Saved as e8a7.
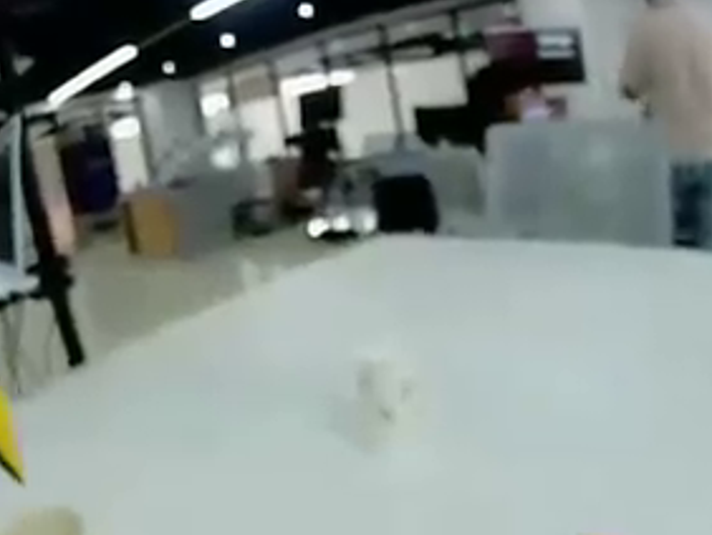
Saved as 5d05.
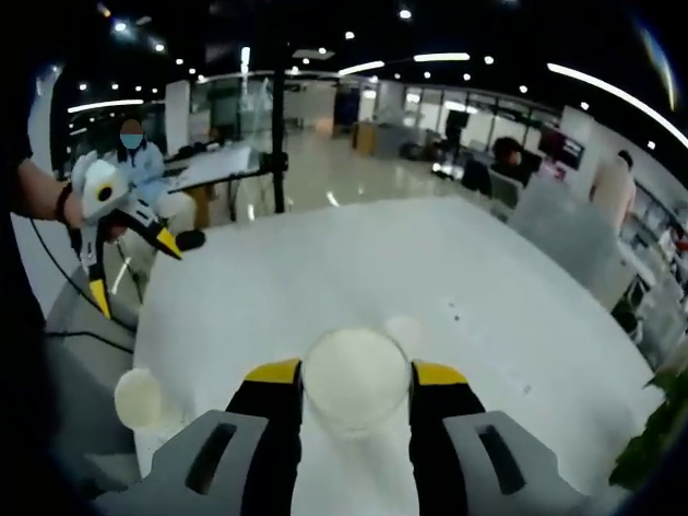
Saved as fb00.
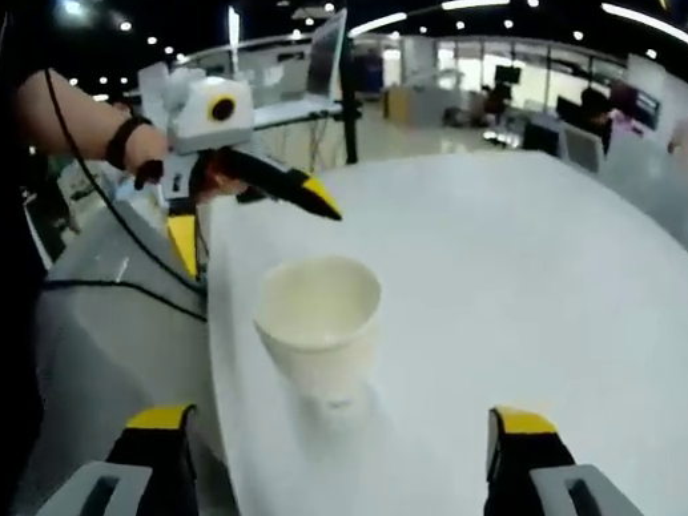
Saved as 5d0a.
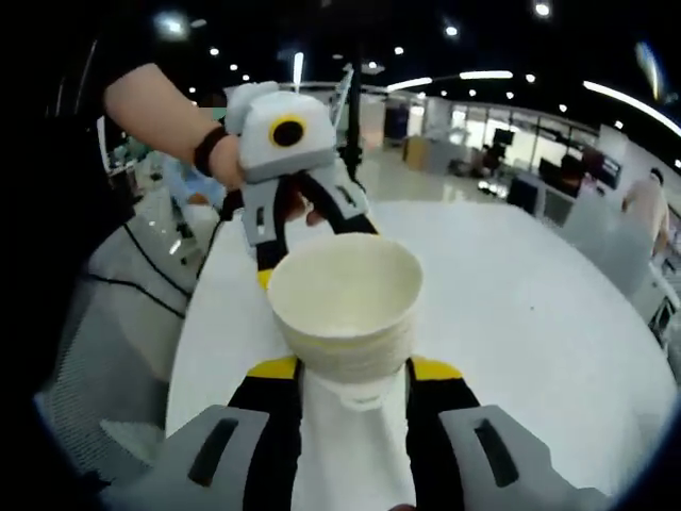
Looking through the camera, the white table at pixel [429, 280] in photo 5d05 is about 1.6 ft away.
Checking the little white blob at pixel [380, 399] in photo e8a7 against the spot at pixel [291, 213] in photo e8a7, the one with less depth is the little white blob at pixel [380, 399] in photo e8a7.
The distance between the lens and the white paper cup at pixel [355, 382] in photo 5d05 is 0.3 ft.
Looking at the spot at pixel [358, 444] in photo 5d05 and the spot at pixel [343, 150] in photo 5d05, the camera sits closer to the spot at pixel [358, 444] in photo 5d05.
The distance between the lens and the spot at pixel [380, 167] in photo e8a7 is 16.3 ft.
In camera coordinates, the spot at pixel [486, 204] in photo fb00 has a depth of 1.6 ft.
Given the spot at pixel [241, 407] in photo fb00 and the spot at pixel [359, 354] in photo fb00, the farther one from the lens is the spot at pixel [241, 407] in photo fb00.
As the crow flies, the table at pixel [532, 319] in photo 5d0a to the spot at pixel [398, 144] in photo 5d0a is 18.1 ft.
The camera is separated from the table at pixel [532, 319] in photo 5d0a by 1.0 ft.
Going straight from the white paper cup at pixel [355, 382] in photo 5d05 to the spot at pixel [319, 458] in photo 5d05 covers 0.7 ft.
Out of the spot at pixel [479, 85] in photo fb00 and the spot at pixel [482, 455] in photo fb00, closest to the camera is the spot at pixel [482, 455] in photo fb00.
